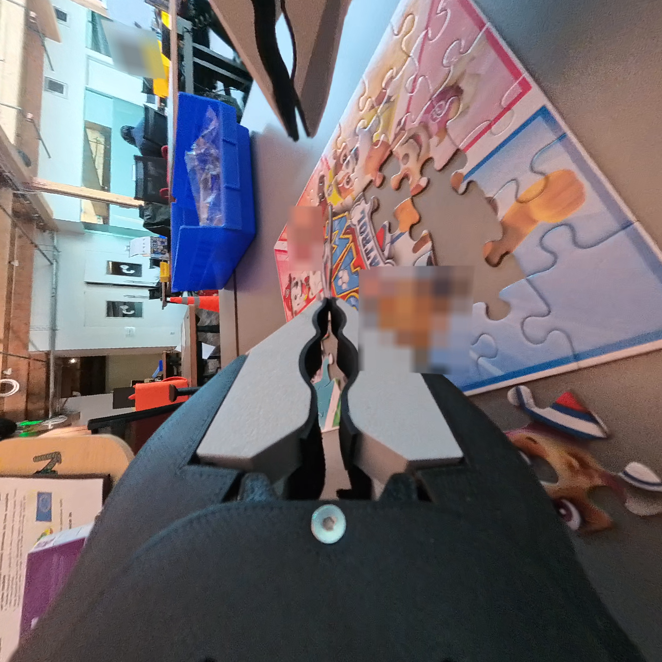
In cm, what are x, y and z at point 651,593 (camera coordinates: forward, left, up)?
(8.5, -9.8, -8.1)

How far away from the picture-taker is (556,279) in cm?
10.6

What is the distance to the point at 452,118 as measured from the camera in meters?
0.143

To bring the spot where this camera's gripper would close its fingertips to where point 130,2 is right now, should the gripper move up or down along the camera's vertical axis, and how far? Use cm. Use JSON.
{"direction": "up", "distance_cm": 233.0}

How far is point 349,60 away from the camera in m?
0.219

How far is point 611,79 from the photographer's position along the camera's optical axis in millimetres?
93

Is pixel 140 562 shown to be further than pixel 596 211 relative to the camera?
No

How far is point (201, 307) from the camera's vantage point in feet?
10.324

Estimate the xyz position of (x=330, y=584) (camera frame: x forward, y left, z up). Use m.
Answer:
(0.042, 0.000, -0.039)

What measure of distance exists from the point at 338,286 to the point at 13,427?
22.091 feet

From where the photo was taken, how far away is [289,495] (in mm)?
227

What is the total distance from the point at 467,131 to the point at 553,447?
0.480 ft

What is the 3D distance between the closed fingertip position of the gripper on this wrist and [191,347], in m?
1.682

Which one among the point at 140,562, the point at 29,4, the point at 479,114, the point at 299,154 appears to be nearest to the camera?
the point at 140,562

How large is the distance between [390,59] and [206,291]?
170.18 inches

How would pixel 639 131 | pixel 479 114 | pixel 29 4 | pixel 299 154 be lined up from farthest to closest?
pixel 29 4
pixel 299 154
pixel 479 114
pixel 639 131

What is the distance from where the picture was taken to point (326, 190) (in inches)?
9.75

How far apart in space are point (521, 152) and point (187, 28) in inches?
116.50

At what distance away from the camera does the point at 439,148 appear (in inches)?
5.87

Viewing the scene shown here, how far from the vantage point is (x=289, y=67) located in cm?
31.6

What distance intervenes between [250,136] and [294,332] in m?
0.486

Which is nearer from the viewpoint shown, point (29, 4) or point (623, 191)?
point (623, 191)

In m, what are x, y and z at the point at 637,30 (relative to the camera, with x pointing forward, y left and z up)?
(0.088, -0.097, 0.095)

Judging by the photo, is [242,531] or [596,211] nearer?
[242,531]

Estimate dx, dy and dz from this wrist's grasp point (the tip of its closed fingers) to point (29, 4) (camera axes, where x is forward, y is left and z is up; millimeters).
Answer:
(4442, 4981, 5387)

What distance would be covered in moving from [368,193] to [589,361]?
0.164 metres

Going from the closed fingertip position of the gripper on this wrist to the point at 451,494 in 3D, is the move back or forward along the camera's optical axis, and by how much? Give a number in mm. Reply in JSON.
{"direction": "back", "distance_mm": 95}
